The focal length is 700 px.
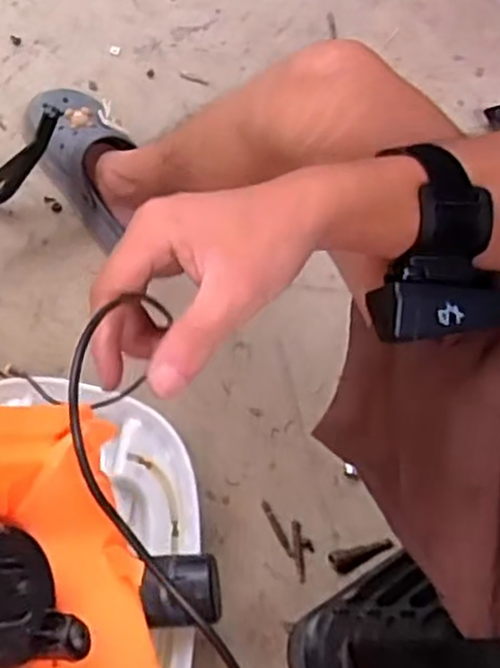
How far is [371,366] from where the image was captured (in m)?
0.49

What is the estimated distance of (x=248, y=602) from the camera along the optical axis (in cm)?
71.0

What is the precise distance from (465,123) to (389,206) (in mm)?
723

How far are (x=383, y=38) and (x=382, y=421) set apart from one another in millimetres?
748

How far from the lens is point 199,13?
970 millimetres

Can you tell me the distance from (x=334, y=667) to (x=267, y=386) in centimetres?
25.6

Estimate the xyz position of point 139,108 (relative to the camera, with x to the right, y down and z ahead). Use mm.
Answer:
(-146, -304, 898)

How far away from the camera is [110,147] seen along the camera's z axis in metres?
0.76

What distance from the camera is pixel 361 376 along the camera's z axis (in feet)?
1.63

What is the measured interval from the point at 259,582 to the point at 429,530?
0.29 meters

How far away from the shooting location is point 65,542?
0.30 metres

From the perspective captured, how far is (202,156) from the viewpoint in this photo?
0.58 metres

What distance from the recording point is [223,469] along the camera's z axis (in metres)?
0.75

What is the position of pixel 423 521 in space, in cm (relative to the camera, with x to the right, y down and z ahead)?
(9.3, 9.9, 46.4)

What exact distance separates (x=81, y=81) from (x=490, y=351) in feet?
2.21

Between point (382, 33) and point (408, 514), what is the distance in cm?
78.6

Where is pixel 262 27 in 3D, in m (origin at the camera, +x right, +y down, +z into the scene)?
(0.025, -0.456, 0.992)

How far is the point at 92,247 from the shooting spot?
31.51 inches
